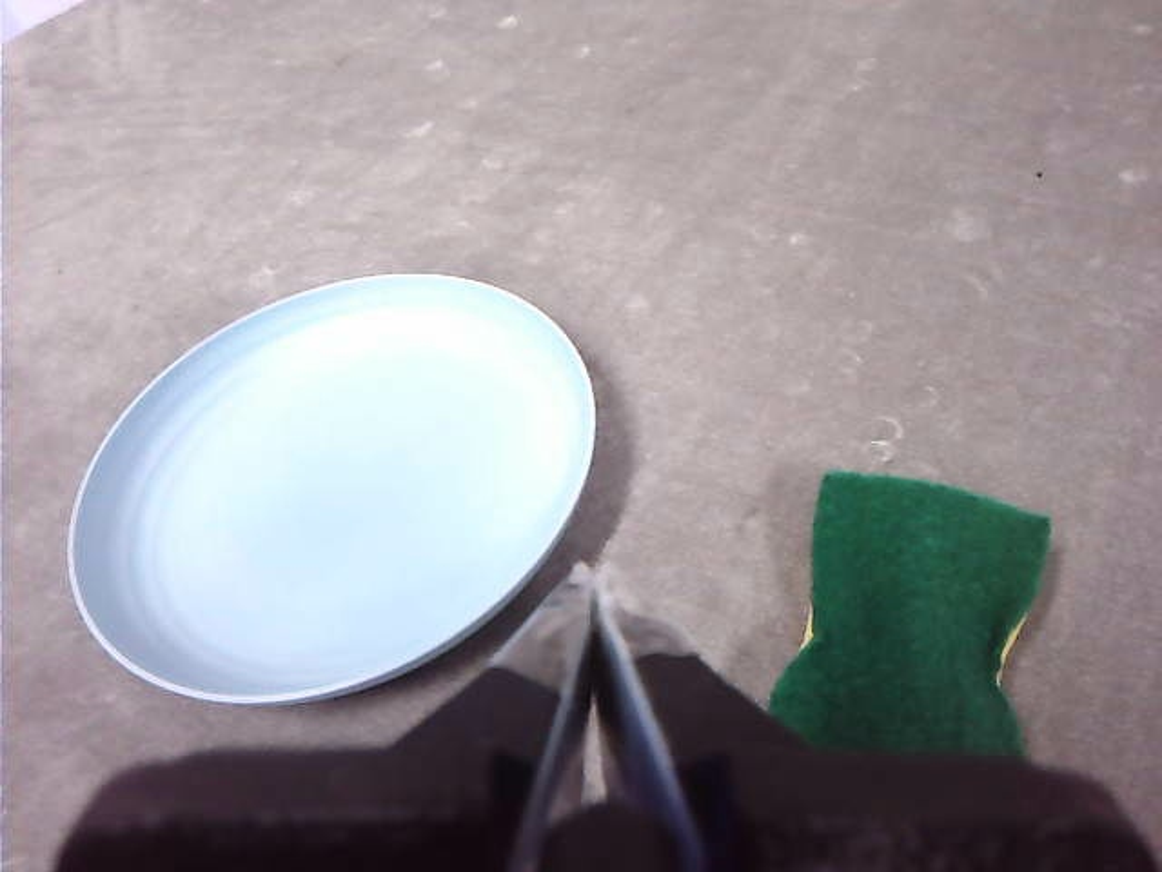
<question>Teleop here, how wide is the plate so I can set the jaws?</question>
<answer>19.4 cm</answer>
<question>How far do you reckon the sponge at (912, 616) is from the plate at (340, 476)?</question>
<answer>21.7 cm</answer>
